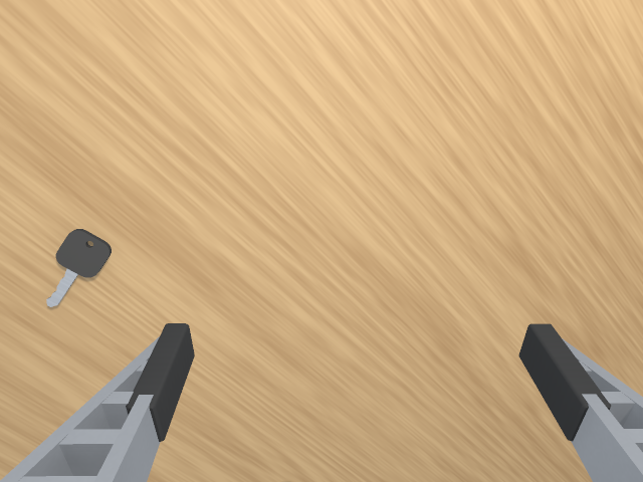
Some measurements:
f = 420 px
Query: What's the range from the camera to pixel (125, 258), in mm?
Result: 240 millimeters
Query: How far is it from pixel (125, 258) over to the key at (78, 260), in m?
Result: 0.023 meters
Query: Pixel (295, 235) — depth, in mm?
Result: 255 millimeters
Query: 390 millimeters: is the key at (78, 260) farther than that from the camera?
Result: No
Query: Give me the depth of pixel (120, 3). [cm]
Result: 20.6 centimeters
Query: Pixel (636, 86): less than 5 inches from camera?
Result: No
